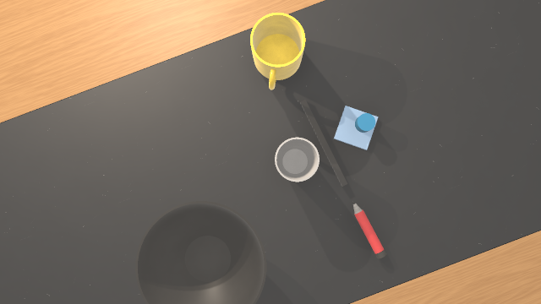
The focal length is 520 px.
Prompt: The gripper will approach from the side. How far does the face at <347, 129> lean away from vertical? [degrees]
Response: 90

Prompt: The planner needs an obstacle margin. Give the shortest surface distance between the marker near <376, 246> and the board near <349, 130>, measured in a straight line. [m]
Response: 0.098

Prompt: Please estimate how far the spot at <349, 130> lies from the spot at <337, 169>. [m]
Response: 0.076

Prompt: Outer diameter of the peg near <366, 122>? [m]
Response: 0.032

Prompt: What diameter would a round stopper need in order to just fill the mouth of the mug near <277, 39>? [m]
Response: 0.084

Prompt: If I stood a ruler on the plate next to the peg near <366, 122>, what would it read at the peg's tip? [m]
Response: 0.033

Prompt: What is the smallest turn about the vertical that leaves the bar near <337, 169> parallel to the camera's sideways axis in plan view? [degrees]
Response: 64

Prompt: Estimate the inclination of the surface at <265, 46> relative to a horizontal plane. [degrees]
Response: 1

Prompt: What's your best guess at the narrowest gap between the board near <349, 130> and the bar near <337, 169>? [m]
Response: 0.016

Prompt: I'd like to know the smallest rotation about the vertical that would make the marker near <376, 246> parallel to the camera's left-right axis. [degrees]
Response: 62

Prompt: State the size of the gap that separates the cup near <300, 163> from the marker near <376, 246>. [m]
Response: 0.101

